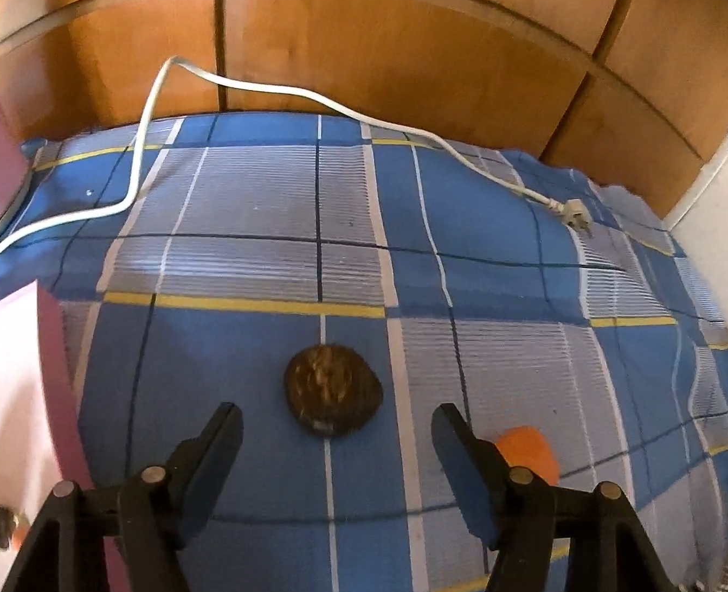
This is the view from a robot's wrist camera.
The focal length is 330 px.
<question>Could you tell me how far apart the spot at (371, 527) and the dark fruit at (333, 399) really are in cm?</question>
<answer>My estimate is 6.4 centimeters.</answer>
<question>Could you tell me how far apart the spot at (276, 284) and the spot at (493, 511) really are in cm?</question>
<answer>My estimate is 15.5 centimeters.</answer>
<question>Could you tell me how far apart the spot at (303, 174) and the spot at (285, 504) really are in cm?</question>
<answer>My estimate is 21.7 centimeters.</answer>
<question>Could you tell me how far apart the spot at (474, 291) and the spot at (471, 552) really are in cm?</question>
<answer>My estimate is 15.8 centimeters.</answer>
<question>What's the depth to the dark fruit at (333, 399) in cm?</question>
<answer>The depth is 13.4 centimeters.</answer>
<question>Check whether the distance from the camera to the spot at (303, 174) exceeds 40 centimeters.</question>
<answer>No</answer>
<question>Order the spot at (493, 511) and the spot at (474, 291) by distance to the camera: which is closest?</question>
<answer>The spot at (493, 511) is nearer the lens.</answer>
